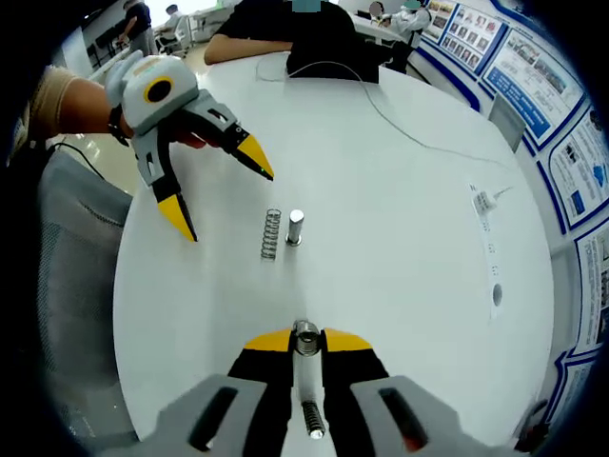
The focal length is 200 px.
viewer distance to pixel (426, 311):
202 mm
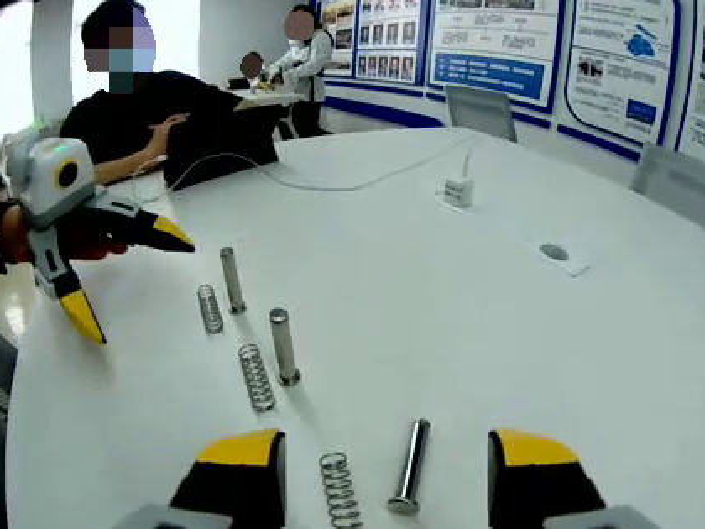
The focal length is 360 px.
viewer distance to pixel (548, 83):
1750 mm
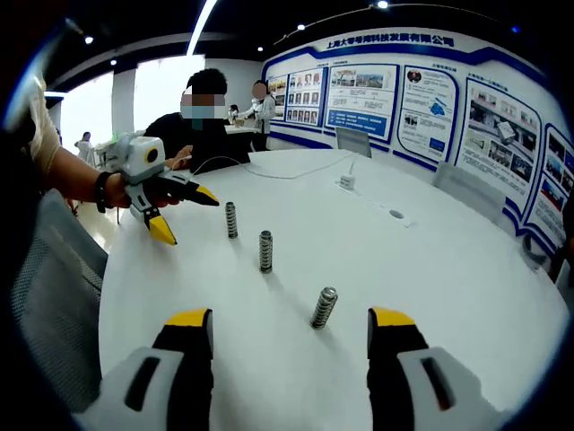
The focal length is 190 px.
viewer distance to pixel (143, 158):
207 mm
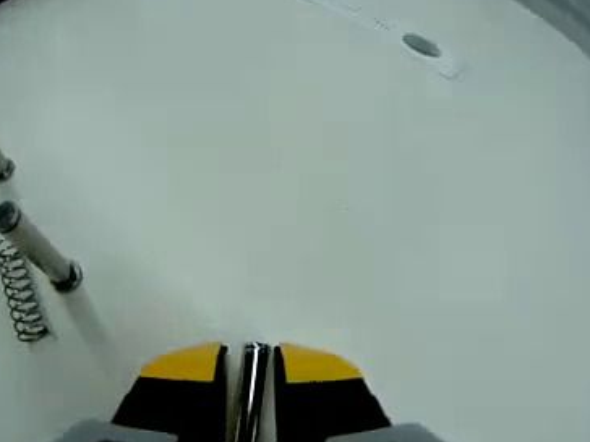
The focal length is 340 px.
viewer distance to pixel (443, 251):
173 mm
